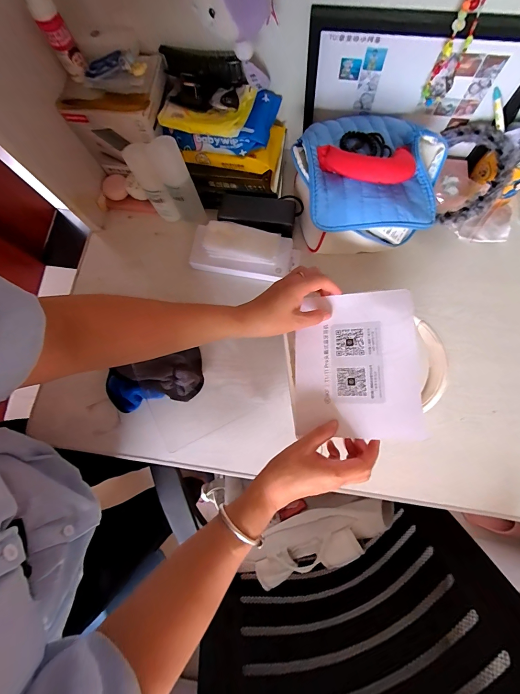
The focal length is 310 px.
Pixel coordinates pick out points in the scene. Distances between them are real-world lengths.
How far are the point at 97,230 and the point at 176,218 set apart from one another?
0.154 metres

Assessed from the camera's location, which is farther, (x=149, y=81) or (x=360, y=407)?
(x=149, y=81)

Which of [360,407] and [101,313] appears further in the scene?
[360,407]

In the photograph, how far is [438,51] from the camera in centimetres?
36.7

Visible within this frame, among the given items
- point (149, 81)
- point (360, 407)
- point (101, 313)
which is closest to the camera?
point (101, 313)

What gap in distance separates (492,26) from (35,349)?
61.7 cm

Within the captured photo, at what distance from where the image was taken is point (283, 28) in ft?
1.335

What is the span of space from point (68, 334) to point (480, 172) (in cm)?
66.8

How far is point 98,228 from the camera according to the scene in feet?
1.884

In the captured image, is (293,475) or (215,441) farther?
(215,441)

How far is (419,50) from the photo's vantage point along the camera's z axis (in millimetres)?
370

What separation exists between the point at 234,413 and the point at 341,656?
37.9cm

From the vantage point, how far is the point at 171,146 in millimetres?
415

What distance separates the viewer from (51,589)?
356 millimetres

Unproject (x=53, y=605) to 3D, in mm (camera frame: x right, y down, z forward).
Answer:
(-225, 281, 369)

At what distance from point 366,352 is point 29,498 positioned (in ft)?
1.392

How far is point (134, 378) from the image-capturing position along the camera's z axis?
475mm

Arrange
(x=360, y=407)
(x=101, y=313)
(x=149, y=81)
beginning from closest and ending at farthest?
1. (x=101, y=313)
2. (x=360, y=407)
3. (x=149, y=81)

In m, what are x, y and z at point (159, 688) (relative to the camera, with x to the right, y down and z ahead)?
(-0.084, 0.288, 0.286)

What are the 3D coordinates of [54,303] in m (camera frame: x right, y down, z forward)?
(-0.209, -0.046, 0.322)

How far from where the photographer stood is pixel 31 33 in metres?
0.400

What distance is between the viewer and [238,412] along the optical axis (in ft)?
1.653

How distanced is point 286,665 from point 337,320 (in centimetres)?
50.4
